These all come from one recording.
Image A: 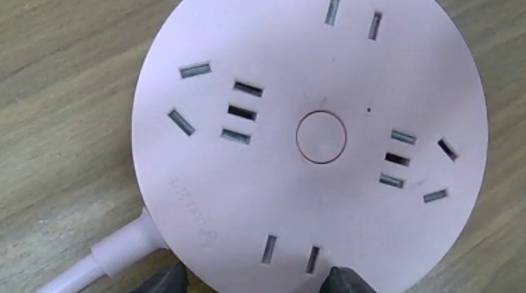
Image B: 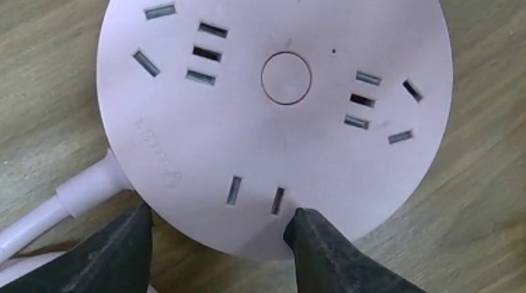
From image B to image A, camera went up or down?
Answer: up
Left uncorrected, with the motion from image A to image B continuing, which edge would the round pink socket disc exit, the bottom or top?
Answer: top
